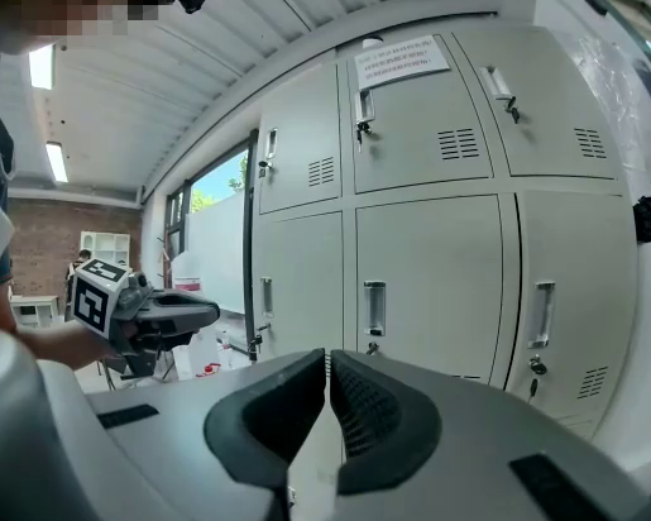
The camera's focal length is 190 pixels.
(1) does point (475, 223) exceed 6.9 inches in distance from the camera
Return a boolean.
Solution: True
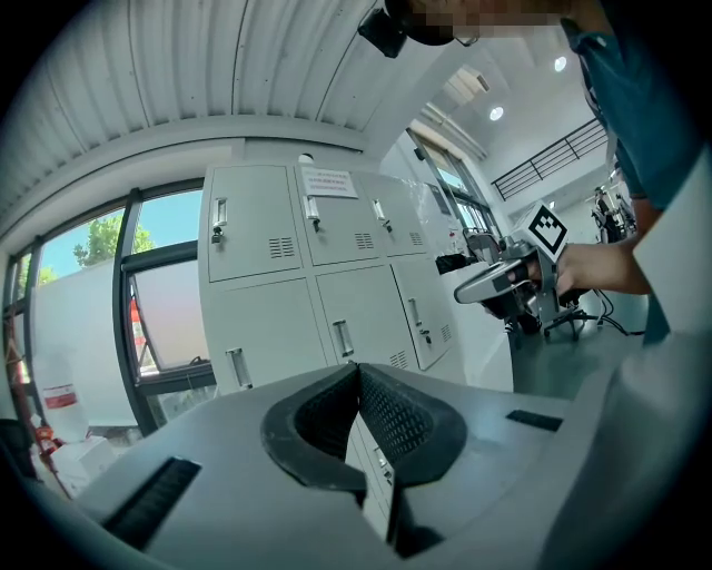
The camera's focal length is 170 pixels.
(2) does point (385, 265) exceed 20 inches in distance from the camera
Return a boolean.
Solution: True
